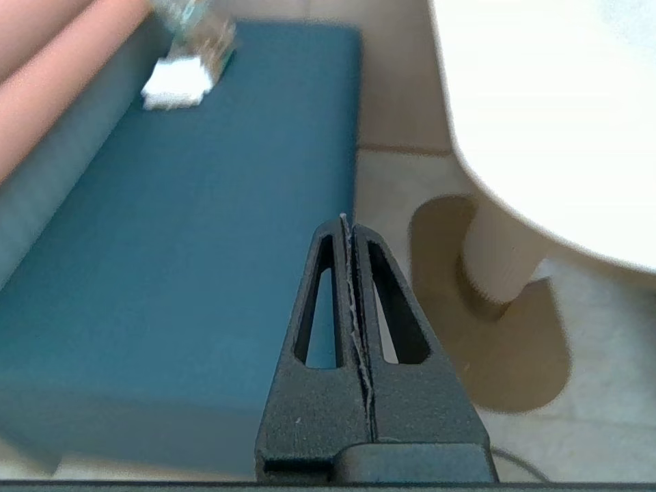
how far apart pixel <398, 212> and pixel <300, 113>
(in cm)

61 cm

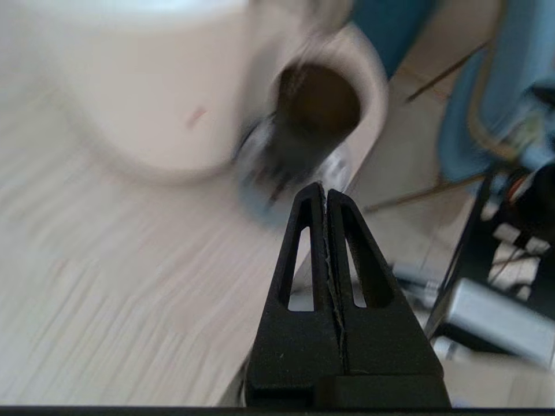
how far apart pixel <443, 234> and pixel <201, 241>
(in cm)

116 cm

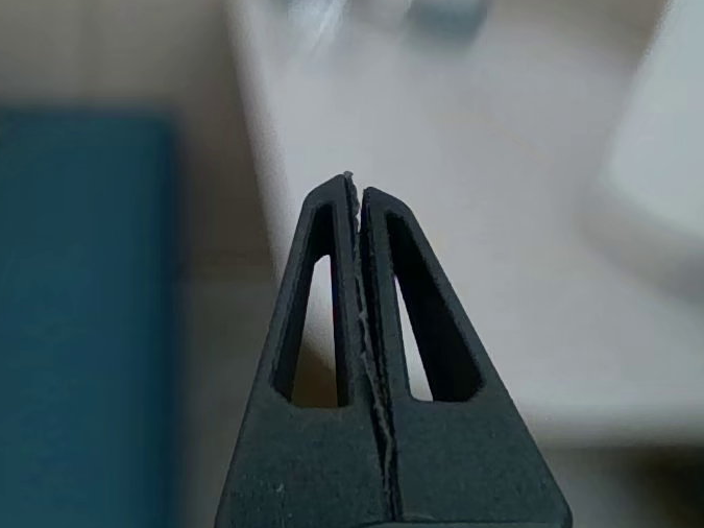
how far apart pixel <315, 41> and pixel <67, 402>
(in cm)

56 cm

